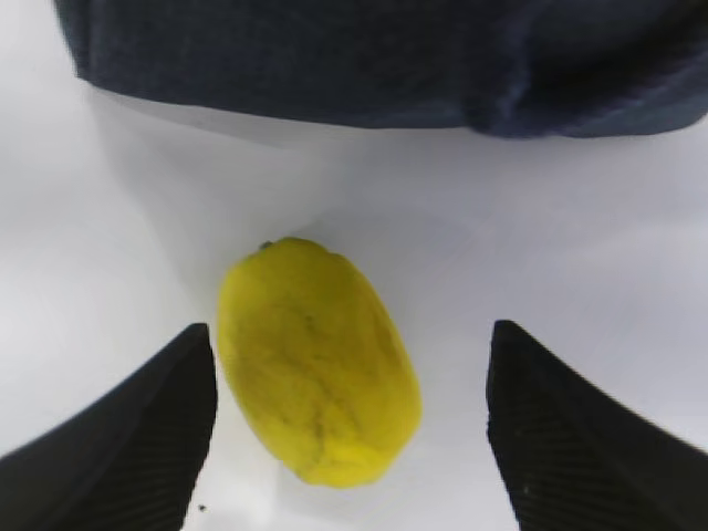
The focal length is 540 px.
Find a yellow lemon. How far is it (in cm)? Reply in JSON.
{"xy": [321, 375], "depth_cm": 12.5}
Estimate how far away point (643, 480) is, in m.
0.065
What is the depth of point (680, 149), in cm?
23.8
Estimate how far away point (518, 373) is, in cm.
10.1
